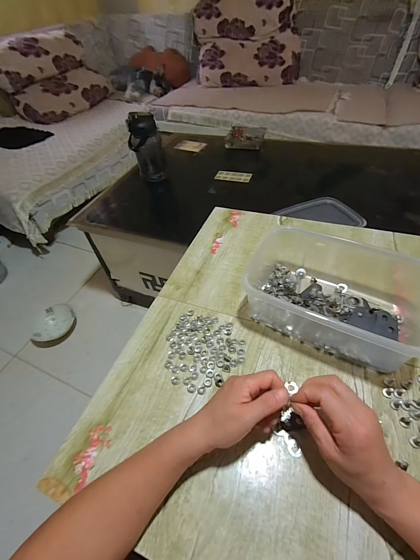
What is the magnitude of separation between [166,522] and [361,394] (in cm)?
27.6

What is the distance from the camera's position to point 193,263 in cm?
54.3

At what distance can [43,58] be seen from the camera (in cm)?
154.8

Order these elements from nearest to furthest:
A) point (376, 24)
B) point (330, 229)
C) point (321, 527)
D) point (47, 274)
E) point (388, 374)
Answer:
1. point (321, 527)
2. point (388, 374)
3. point (330, 229)
4. point (47, 274)
5. point (376, 24)

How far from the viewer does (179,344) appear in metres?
0.42

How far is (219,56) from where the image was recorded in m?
1.71

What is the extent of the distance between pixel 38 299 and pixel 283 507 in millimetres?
1264

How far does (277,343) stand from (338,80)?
76.73 inches

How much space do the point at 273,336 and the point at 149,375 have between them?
0.644 feet

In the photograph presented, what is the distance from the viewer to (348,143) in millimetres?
1413

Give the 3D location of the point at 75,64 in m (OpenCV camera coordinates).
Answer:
(-0.823, -1.314, 1.651)

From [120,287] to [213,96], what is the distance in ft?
4.28

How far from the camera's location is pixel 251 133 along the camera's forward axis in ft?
3.66

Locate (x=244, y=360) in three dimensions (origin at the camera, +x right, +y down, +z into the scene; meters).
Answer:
(0.050, 0.119, 0.399)

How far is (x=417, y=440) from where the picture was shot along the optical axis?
312mm

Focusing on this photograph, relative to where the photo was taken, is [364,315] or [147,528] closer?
[147,528]

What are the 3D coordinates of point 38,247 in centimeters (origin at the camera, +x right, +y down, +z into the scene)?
(-81.9, -15.4, 129.4)

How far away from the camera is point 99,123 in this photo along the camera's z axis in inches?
61.35

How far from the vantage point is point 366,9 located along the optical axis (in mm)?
1491

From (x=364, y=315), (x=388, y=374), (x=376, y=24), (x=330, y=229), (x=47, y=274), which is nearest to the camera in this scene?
(x=388, y=374)

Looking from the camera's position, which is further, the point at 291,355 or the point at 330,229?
the point at 330,229

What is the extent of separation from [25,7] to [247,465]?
2529 millimetres

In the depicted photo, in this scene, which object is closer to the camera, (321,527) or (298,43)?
(321,527)
